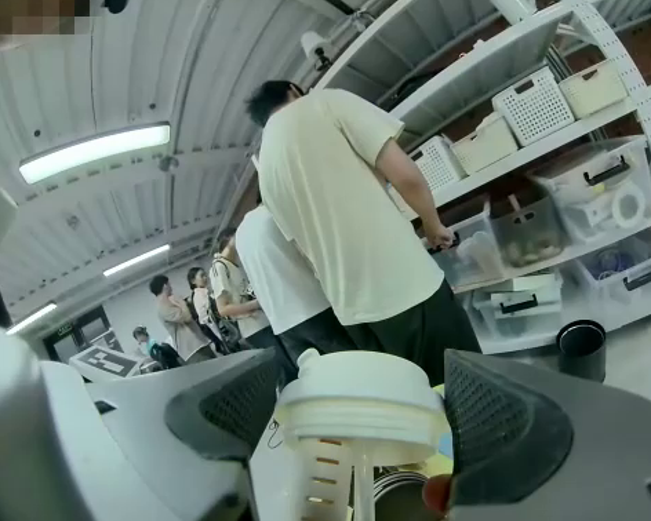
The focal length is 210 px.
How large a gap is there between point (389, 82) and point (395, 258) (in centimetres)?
136.5

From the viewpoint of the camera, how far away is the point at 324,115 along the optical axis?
466mm

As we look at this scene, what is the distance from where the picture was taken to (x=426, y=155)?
0.765m

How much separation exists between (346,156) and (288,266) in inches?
22.72

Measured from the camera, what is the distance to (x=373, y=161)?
1.538ft

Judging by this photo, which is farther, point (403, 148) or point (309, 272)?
point (403, 148)

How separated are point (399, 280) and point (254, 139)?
114.21 inches

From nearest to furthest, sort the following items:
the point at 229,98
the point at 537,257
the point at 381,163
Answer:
the point at 381,163
the point at 537,257
the point at 229,98

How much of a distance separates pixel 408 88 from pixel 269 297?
1.115m

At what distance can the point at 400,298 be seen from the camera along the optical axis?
1.546ft

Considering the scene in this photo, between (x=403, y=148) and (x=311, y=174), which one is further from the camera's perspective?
(x=403, y=148)

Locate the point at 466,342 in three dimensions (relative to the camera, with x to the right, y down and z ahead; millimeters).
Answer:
(397, 244, 495)

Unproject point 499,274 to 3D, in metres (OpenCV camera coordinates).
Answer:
(0.689, 0.066, 0.657)

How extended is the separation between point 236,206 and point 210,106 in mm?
2034

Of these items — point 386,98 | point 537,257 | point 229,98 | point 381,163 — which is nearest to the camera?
point 381,163

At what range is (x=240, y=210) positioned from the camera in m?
3.677

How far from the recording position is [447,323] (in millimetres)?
474

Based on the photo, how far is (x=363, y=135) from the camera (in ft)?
1.469

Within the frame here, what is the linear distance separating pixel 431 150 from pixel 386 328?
0.746 meters

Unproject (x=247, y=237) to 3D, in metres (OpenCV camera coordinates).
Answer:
(-0.366, -0.104, 0.969)

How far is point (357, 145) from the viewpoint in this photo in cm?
46.3

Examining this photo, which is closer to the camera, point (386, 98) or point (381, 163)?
point (381, 163)

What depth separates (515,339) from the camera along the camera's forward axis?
76.1 centimetres
